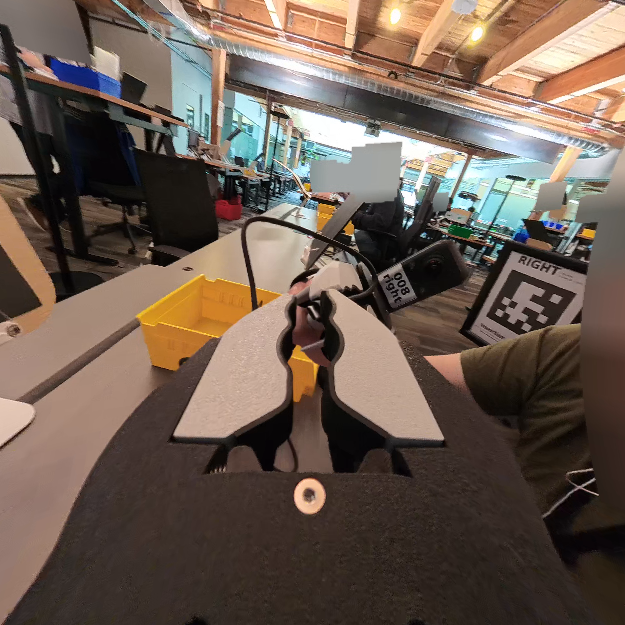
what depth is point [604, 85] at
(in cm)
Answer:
360.6 cm
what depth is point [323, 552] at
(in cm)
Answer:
4.3 cm
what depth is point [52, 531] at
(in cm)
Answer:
24.8 cm
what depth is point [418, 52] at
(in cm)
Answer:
424.6 cm
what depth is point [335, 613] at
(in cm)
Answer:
3.7 cm
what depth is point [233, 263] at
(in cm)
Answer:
104.4 cm
